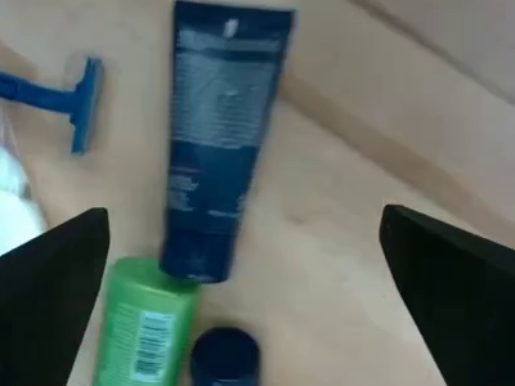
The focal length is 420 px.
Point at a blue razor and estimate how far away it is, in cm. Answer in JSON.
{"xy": [76, 103], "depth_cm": 16.8}
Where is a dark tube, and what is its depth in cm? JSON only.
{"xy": [231, 37], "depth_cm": 15.6}
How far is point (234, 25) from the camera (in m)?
0.157
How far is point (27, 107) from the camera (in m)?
0.184
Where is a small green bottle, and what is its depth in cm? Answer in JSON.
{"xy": [149, 300], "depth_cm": 15.9}
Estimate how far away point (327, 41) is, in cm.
15.4
